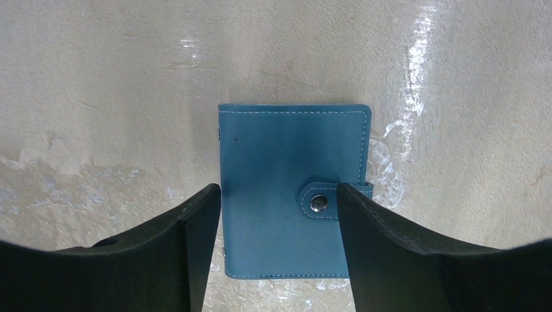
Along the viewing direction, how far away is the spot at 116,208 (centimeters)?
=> 17.9 centimeters
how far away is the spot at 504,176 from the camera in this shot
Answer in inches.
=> 6.3 inches
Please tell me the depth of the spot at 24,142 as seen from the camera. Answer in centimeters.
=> 17.0 centimeters
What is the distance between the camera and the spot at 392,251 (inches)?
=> 3.0 inches
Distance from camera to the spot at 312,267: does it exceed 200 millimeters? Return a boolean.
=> false
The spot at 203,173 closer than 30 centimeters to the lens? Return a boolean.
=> true
